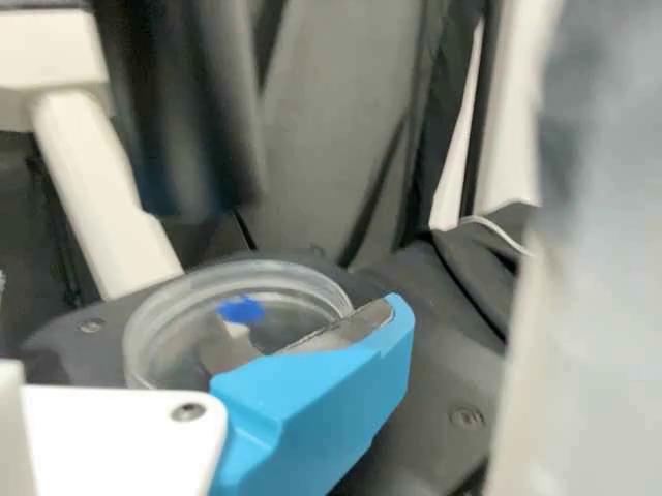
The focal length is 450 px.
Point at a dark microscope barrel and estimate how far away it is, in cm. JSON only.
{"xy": [180, 57], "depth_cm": 12.3}
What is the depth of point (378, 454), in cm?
15.1
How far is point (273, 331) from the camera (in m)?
0.211
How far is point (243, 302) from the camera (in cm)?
22.5
